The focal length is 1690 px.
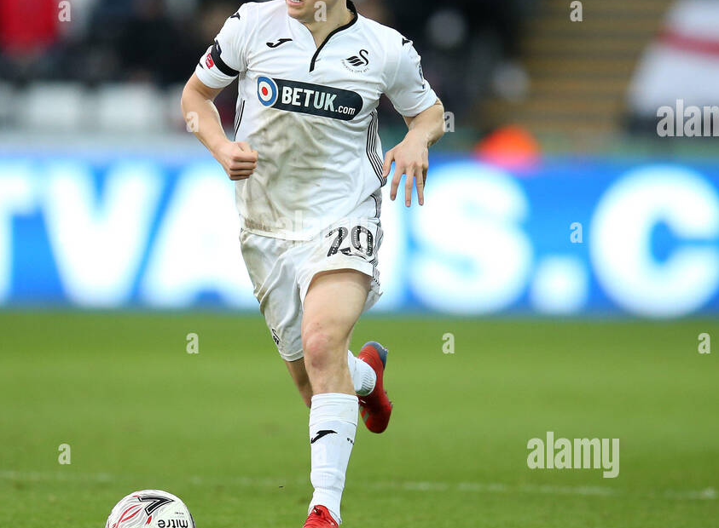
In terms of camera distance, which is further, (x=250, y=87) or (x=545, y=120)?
(x=545, y=120)

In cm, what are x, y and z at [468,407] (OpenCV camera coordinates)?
(78, 103, 1211)

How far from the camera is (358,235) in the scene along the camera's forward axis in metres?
7.00

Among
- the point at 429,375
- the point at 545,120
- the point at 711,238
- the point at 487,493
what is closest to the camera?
the point at 487,493

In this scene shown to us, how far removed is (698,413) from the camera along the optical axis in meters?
11.9

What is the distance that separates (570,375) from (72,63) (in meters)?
8.75

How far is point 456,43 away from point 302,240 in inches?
537

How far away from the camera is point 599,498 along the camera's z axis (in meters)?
8.69

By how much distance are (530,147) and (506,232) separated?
112 cm

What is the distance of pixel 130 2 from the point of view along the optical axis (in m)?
20.8

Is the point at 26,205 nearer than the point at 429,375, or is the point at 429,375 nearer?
the point at 429,375

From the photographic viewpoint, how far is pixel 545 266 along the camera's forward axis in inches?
671

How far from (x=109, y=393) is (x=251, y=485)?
154 inches

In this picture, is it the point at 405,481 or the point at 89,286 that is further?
the point at 89,286

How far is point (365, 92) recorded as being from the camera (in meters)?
7.07

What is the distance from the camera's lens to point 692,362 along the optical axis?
1445 cm

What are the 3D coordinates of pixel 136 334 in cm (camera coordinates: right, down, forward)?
(-212, 67, 1606)

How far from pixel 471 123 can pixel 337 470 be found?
13.8 metres

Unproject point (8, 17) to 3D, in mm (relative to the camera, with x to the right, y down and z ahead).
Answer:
(-4323, -3046, 20832)

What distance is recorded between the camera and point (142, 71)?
19.8m

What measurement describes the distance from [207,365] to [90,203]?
387 cm

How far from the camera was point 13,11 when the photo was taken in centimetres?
2079

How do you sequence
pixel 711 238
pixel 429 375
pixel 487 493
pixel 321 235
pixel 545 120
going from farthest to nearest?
pixel 545 120 > pixel 711 238 > pixel 429 375 > pixel 487 493 > pixel 321 235
